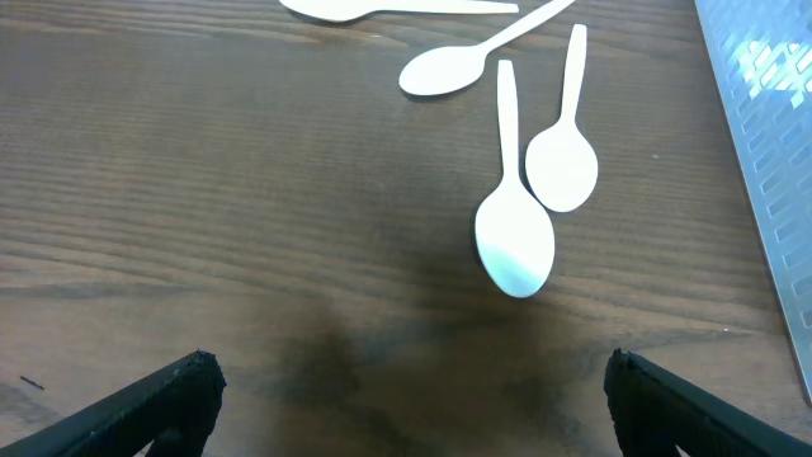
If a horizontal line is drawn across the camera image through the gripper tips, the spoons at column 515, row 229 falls above it.
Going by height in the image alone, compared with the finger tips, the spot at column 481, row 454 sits lower.
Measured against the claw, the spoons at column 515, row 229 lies right.
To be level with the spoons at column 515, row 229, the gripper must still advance 112 mm.
